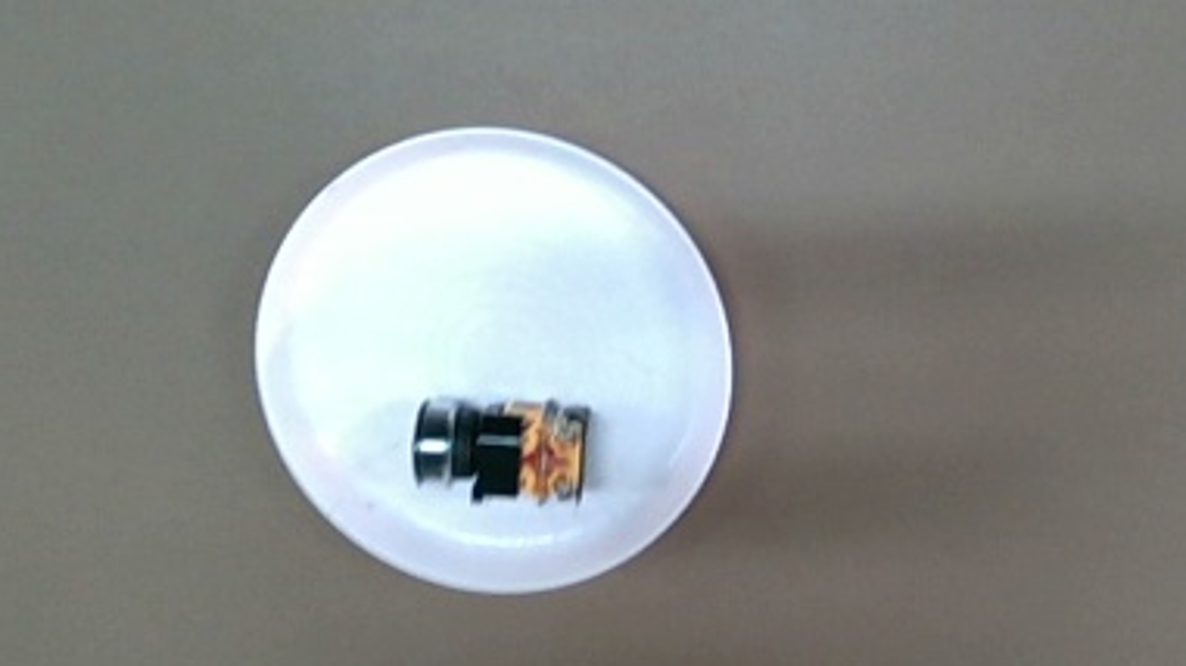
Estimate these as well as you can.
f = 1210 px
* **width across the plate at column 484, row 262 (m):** 0.184
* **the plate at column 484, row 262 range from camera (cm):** 47.3
